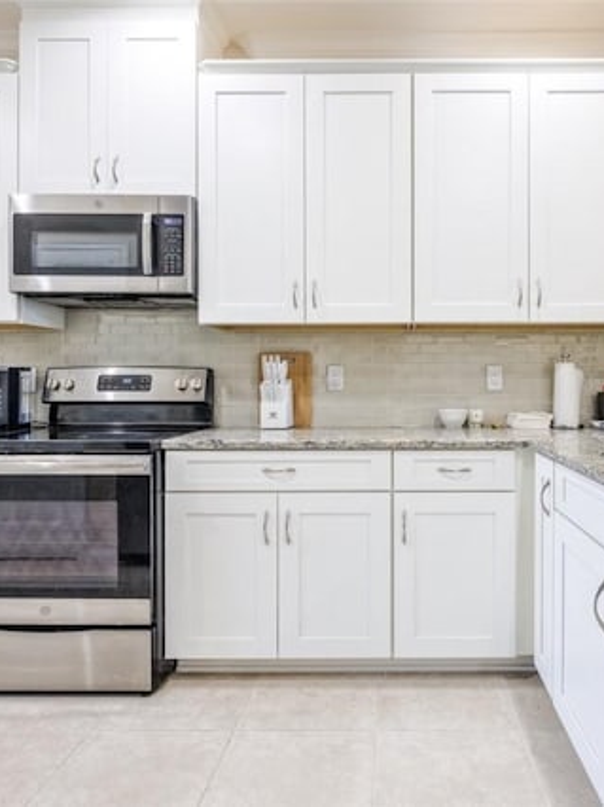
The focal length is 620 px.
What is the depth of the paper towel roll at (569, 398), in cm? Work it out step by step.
Edge pixels: (568, 360), (566, 429)
True span ~ 31.1 cm
Span in the image = sqrt((568 - 566)**2 + (429 - 360)**2) = 69 px
Distance = focal length * true span / span in the image = 620 * 31.1 / 69 = 279.4 cm
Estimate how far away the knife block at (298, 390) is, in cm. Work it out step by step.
Edge pixels: (289, 350), (289, 427)
True span ~ 36.5 cm
Span in the image = 427 - 350 = 77 px
Distance = focal length * true span / span in the image = 620 * 36.5 / 77 = 293.9 cm
